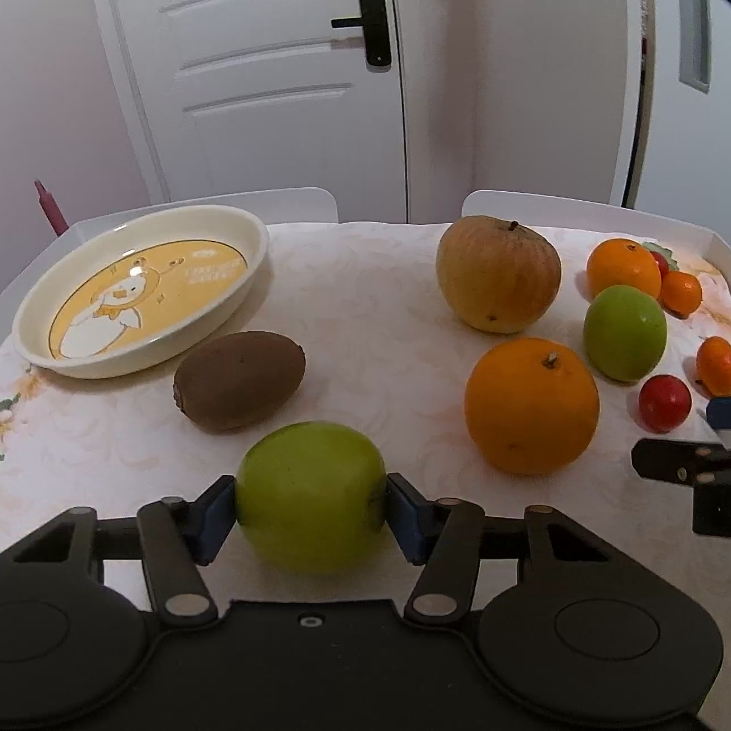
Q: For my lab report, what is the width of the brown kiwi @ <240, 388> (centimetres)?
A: 4.7 centimetres
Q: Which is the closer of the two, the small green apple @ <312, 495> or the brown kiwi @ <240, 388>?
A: the small green apple
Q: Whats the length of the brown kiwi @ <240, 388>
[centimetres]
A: 6.7 centimetres
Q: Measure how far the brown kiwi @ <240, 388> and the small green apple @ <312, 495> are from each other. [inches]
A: 3.2 inches
